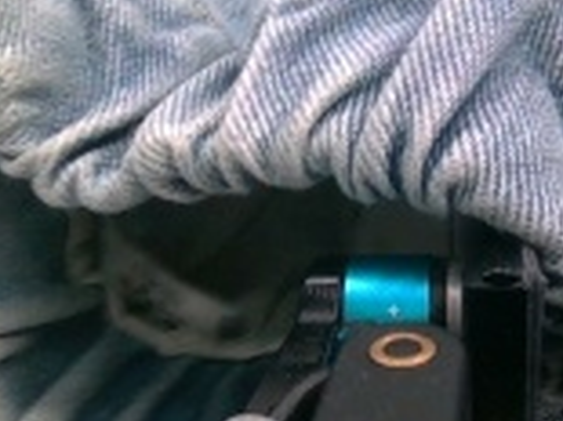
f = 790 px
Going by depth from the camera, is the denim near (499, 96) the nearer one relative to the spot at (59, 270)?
yep
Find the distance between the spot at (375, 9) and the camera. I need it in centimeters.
9.5 cm
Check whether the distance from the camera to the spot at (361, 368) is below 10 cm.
yep
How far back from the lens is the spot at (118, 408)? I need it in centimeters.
13.9 cm
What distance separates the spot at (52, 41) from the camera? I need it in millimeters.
101 mm
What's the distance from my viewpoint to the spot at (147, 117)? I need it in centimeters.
10.0 cm
